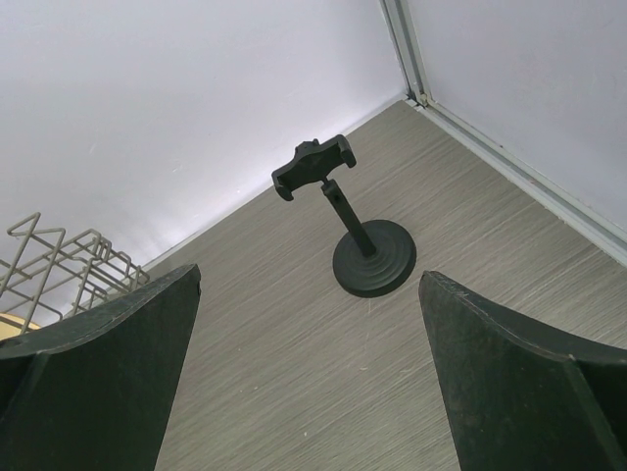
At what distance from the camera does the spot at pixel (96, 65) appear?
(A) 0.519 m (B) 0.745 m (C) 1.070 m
A
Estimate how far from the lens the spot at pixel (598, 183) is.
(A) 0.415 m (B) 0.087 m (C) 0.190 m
A
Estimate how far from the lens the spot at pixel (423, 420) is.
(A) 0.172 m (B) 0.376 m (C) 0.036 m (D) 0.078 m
B
